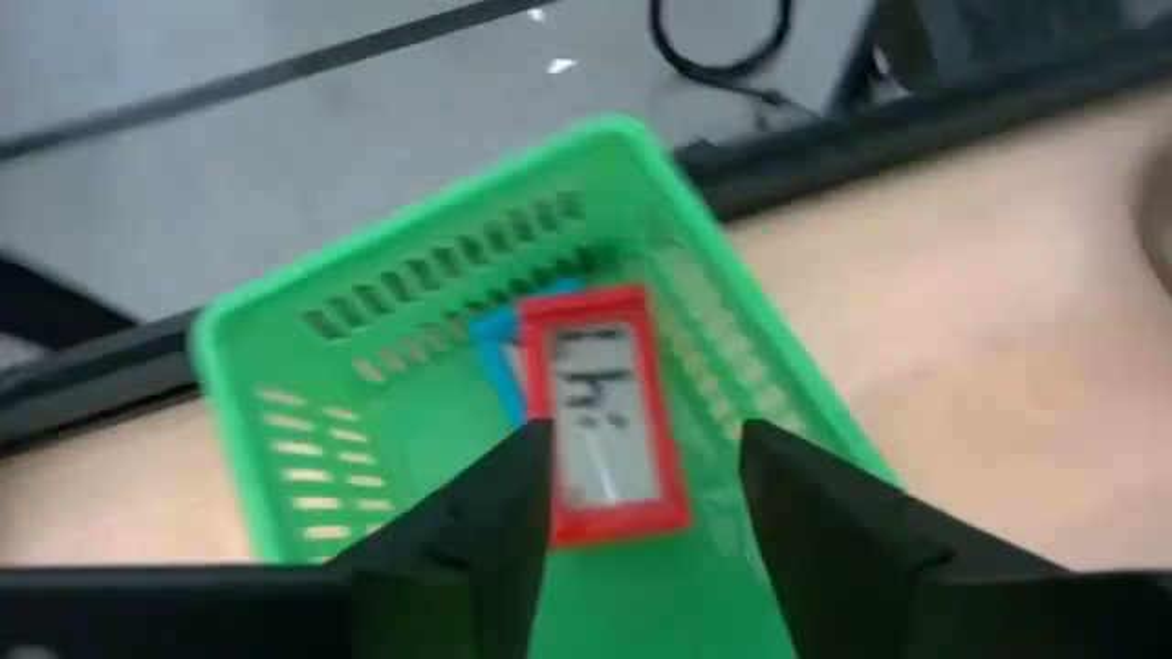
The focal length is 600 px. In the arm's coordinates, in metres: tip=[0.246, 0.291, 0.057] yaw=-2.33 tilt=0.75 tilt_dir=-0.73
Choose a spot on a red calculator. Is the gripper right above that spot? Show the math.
Red calculator: pixel (605, 410)
Going straight down, the gripper lands at: (639, 473)
Error right in the picture ≈ -0.007 m
Error up in the picture ≈ 0.015 m
Picture right, in the arm's axes = (cos(yaw), sin(yaw)) = (cos(-2.33), sin(-2.33)) = (-0.688, -0.725)
Picture up, in the arm's axes = (-sin(yaw), cos(yaw)) = (0.725, -0.688)
Move = error right · picture right + error up · picture up = -0.007 · (-0.688, -0.725) + 0.015 · (0.725, -0.688) = (0.016, -0.005) m
Goal = tip + move = (0.246, 0.291) + (0.016, -0.005) = (0.262, 0.286) m
Length of the move = √(0.016² + (-0.005)²) = 0.017 m
Lined up (within 0.02 m)? 0.017 < 0.02, so yes
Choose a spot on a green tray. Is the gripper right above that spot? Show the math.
Green tray: pixel (293, 330)
Going straight down, the gripper lands at: (639, 473)
Error right in the picture ≈ -0.084 m
Error up in the picture ≈ 0.033 m
Picture right, in the arm's axes = (cos(yaw), sin(yaw)) = (cos(-2.33), sin(-2.33)) = (-0.688, -0.725)
Picture up, in the arm's axes = (-sin(yaw), cos(yaw)) = (0.725, -0.688)
Move = error right · picture right + error up · picture up = -0.084 · (-0.688, -0.725) + 0.033 · (0.725, -0.688) = (0.082, 0.038) m
Goal = tip + move = (0.246, 0.291) + (0.082, 0.038) = (0.328, 0.329) m
Length of the move = √(0.082² + 0.038²) = 0.090 m
Lined up (within 0.02 m)? 0.090 ≥ 0.02, so no
